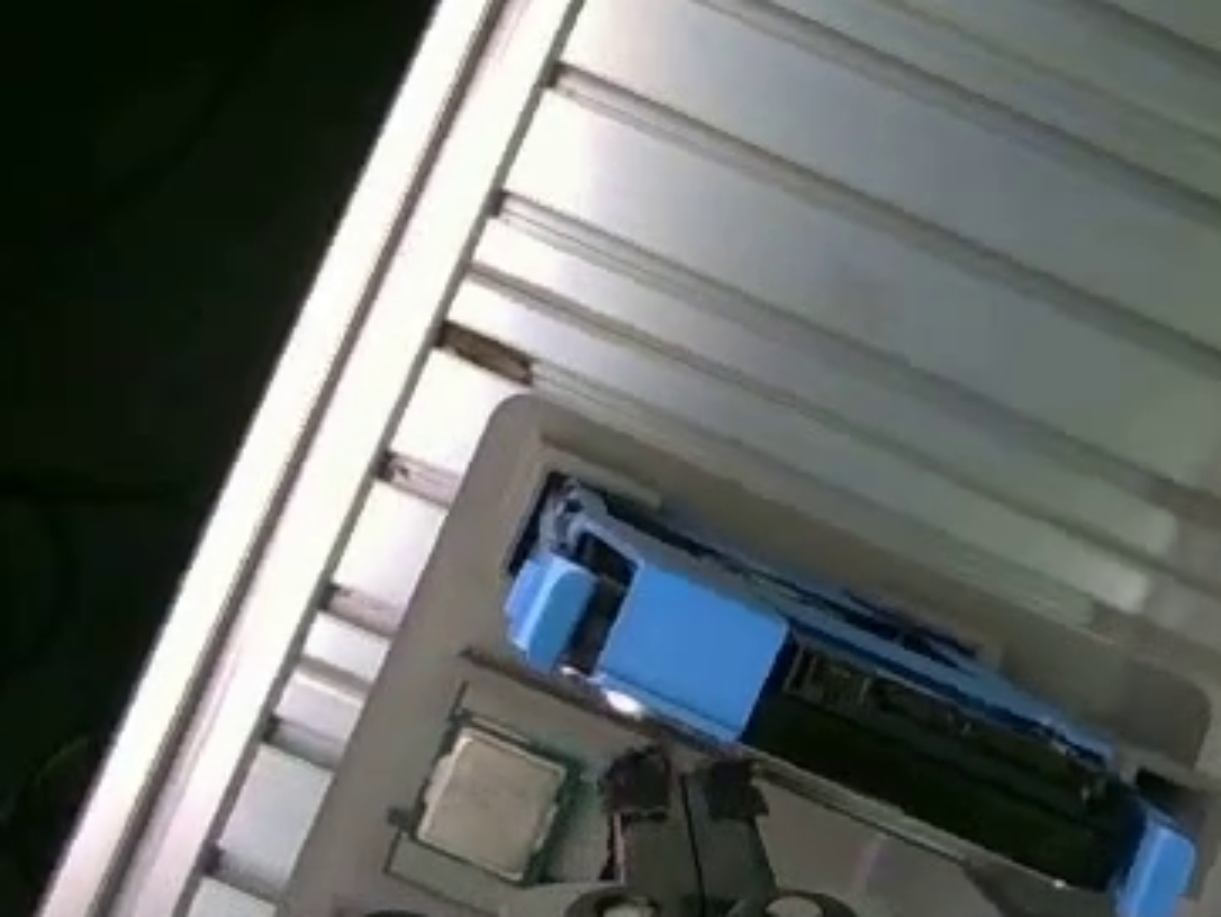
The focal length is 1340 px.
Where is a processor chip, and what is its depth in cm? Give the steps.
Position in the image: (494, 797)
Opposite edges: (430, 775), (550, 828)
Size in the image = √((550 − 430)² + (828 − 775)²) = 131 px
Real size ≈ 3.5 cm
Depth = focal length × real size / size in the image = 1340 × 3.5 / 131 = 35.8 cm
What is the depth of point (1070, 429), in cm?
37.7
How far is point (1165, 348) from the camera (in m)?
0.379
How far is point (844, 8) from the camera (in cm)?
38.1
